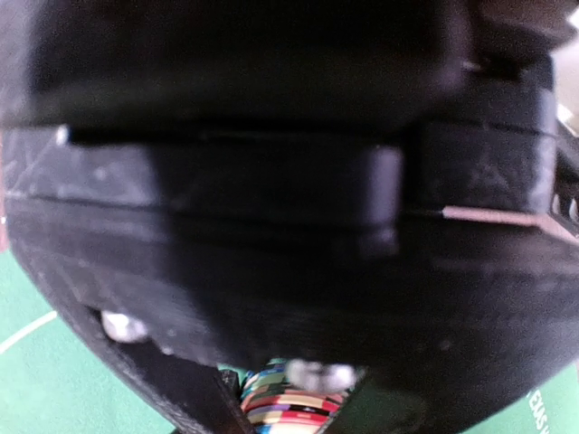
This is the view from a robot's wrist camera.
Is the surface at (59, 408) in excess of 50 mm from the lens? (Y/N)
Y

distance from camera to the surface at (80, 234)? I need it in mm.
30 mm, roughly.

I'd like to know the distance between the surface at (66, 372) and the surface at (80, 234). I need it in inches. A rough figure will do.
Just about 4 in.

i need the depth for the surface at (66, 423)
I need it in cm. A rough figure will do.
I'd estimate 8 cm.

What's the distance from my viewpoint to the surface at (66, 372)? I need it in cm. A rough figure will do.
It's 9 cm away.

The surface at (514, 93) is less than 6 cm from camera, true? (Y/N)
Y

